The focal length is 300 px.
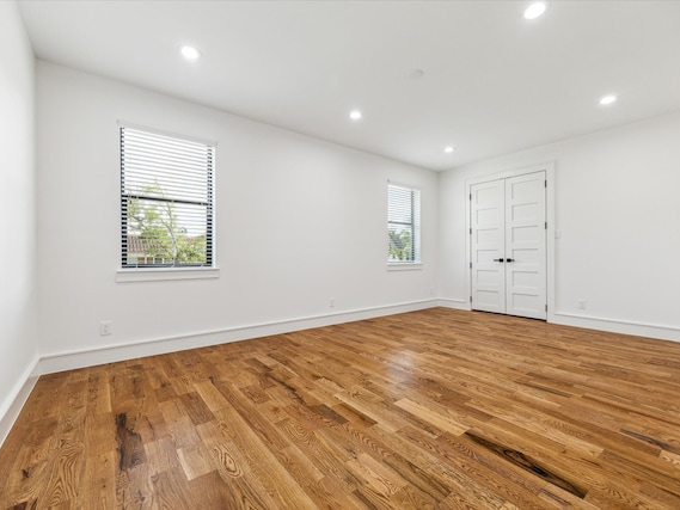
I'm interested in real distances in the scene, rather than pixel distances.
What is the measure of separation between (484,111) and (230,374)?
4.03 meters

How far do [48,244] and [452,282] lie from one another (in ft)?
19.6

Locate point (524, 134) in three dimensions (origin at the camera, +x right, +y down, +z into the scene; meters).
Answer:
(2.67, -1.74, 4.37)

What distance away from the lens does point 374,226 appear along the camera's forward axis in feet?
17.3

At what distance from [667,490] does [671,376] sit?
1.86 m

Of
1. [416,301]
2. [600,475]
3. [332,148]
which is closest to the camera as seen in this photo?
[600,475]

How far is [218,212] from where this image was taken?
3.61 meters

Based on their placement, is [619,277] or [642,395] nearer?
[642,395]

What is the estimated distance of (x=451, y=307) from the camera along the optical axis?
20.1ft

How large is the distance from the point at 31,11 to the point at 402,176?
4.88 meters

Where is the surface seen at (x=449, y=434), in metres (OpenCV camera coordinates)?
(0.63, 1.02, 1.72)

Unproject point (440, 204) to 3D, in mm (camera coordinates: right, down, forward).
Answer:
(2110, -1048, 6346)

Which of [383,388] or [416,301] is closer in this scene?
[383,388]

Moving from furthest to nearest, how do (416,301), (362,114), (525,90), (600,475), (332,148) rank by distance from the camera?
(416,301) > (332,148) > (362,114) > (525,90) > (600,475)

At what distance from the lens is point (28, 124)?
7.96 ft

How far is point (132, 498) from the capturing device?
4.20 ft

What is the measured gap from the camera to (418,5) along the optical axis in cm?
212

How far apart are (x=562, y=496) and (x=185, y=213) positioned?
12.3ft

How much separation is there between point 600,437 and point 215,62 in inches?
155

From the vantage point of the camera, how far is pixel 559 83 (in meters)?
3.05

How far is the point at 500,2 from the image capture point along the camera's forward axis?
209 cm

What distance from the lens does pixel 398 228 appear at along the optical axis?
576 centimetres
